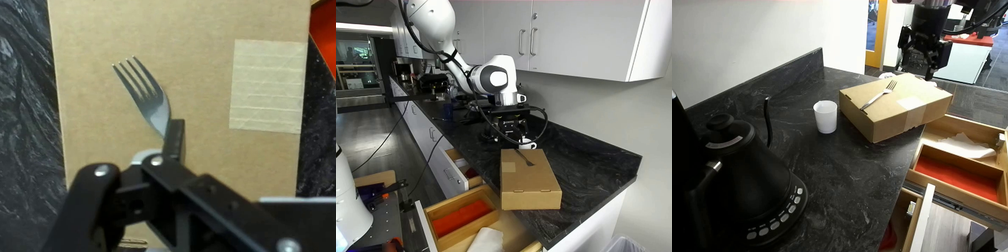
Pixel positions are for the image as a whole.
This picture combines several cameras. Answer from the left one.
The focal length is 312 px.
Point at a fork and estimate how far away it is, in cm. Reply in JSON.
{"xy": [155, 109], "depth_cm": 26.4}
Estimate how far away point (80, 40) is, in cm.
25.9
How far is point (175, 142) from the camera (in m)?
0.13
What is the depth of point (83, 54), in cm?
26.1
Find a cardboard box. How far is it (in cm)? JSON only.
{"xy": [193, 10], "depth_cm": 24.5}
